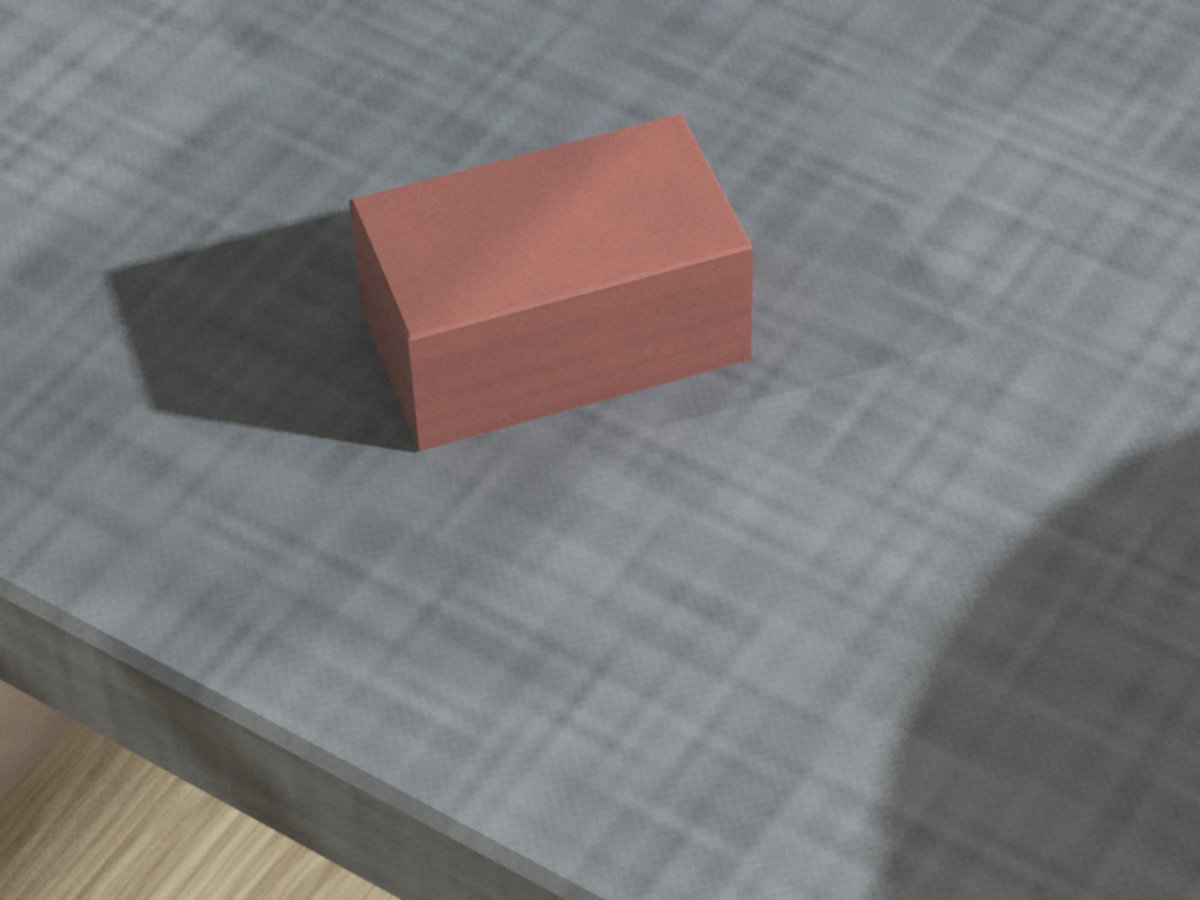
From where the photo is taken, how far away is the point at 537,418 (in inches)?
21.04

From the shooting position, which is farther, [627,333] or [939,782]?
[627,333]

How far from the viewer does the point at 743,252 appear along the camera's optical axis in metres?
0.52

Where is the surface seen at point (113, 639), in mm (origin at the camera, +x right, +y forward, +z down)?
(-75, 508, 29)

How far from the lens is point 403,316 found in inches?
20.21

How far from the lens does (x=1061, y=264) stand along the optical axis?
1.822 feet

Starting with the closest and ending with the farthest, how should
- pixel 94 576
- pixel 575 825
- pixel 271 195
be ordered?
pixel 575 825 → pixel 94 576 → pixel 271 195

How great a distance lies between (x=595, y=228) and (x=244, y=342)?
6.6 cm

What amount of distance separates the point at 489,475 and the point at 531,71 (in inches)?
3.75

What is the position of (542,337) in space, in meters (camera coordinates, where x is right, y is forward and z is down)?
(-0.009, 0.521, -0.018)

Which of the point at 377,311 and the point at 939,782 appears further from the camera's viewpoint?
the point at 377,311

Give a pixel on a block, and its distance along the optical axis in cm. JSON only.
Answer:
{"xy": [553, 280], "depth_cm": 51.8}

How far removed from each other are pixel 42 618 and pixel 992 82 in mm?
196

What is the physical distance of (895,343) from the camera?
21.43 inches

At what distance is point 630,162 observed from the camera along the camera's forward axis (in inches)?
21.04

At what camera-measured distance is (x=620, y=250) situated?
52.2cm

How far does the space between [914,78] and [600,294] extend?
98mm

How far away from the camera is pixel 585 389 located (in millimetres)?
533
